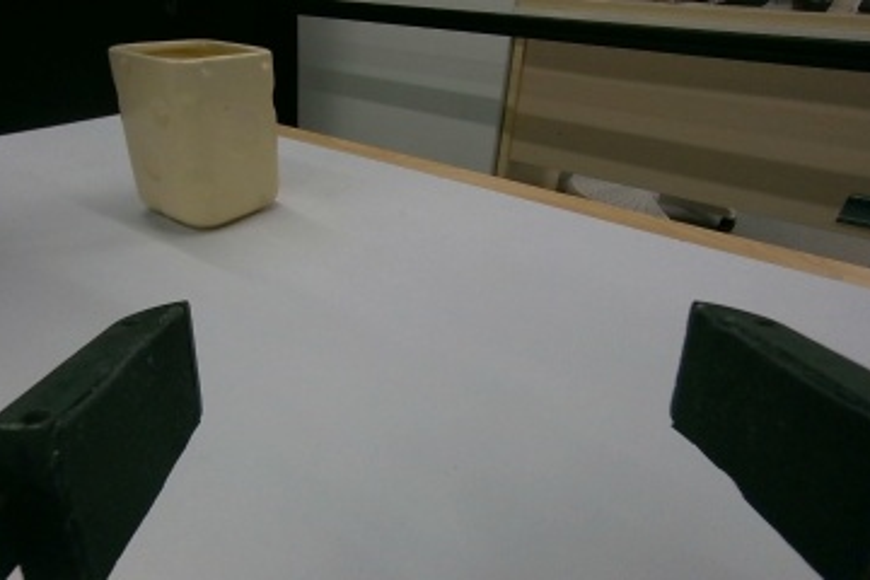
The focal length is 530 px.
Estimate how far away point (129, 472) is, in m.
0.071
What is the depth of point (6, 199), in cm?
39.2
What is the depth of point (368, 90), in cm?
164.7
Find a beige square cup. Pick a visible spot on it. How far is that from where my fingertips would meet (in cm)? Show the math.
Where the fingertips would meet: at (429, 320), depth: about 11.2 cm
Beige square cup: at (194, 85), depth: about 30.5 cm
Forward = object depth - fingertip depth = 30.5 - 11.2 = 19.3 cm
Right of the fingertips: about -12.2 cm
Down from the fingertips: about -12.5 cm
Distance = sqrt(forward^2 + right^2 + down^2) = sqrt(19.3^2 + (-12.2)^2 + (-12.5)^2) = 26.0 cm
